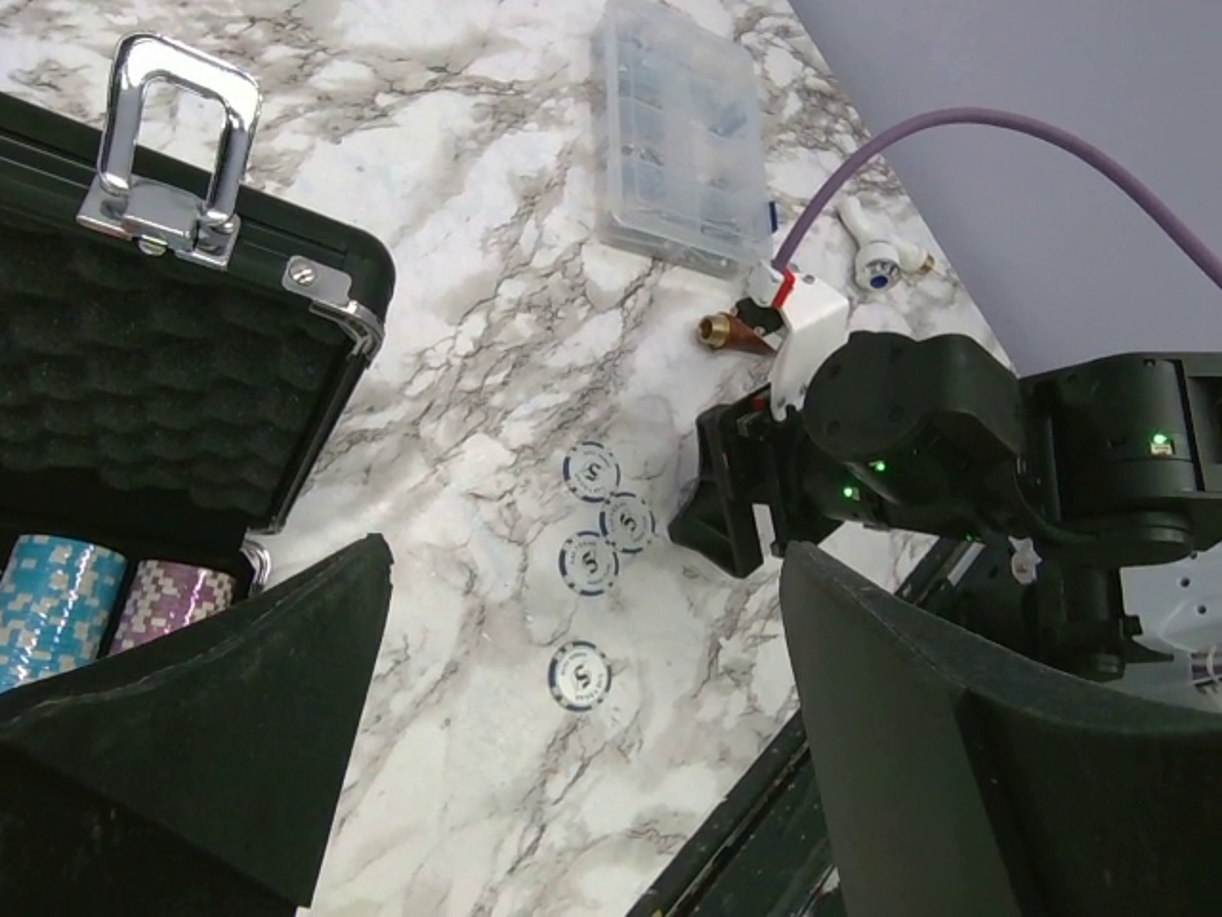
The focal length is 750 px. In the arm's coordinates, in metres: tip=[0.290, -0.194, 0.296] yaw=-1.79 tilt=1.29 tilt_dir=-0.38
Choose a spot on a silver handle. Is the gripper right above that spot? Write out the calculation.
Silver handle: at (146, 58)
Where the gripper would land: (338, 679)
Gap right in the picture ≈ -0.094 m
Gap up in the picture ≈ 0.090 m
Picture right, in the arm's axes = (cos(yaw), sin(yaw)) = (cos(-1.79), sin(-1.79)) = (-0.217, -0.976)
Picture up, in the arm's axes = (-sin(yaw), cos(yaw)) = (0.976, -0.217)
Move = gap right * picture right + gap up * picture up = -0.094 * (-0.217, -0.976) + 0.090 * (0.976, -0.217) = (0.108, 0.072) m
New position = tip + move = (0.290, -0.194) + (0.108, 0.072) = (0.398, -0.122) m
Length of the move = sqrt(0.108^2 + 0.072^2) = 0.130 m
Lined up (within 0.02 m)? 0.130 >= 0.02, so no
